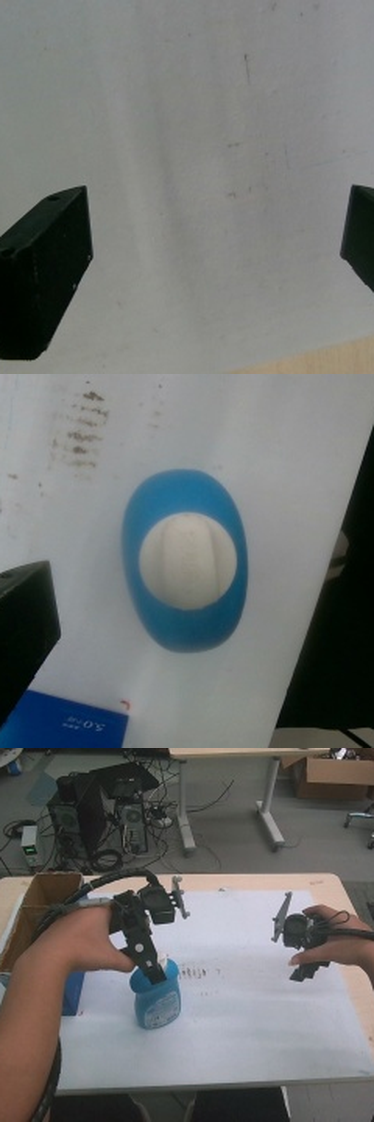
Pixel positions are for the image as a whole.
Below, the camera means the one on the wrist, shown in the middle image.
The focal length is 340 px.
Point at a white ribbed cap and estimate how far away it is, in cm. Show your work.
Position in the image: (188, 562)
Edge pixels: (188, 513), (188, 610)
Span in pixels = 610 - 513 = 97 px
Physical span ~ 3.3 cm
Depth = focal length * physical span / span in pixels = 340 * 3.3 / 97 = 11.6 cm
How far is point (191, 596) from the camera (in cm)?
11.3
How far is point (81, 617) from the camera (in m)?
0.300
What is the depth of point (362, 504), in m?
0.417
